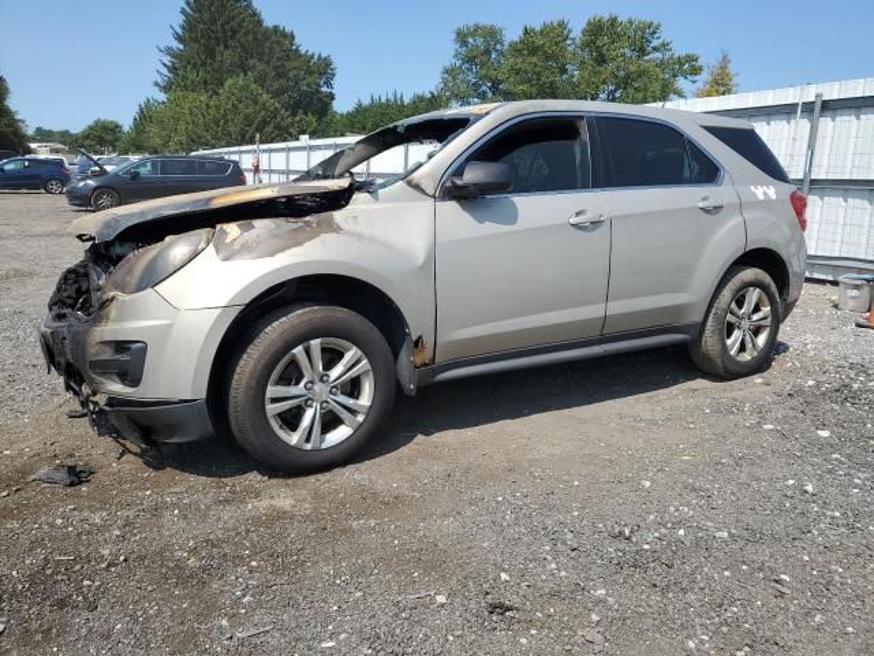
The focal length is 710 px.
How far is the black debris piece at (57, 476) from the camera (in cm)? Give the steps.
Edge pixels: (32, 474), (89, 478)
True span: about 28.1 cm
Span in pixels = sqrt((89 - 32)^2 + (478 - 474)^2) = 57 px
Distance from the camera = focal length * true span / span in pixels = 710 * 28.1 / 57 = 350.0 cm
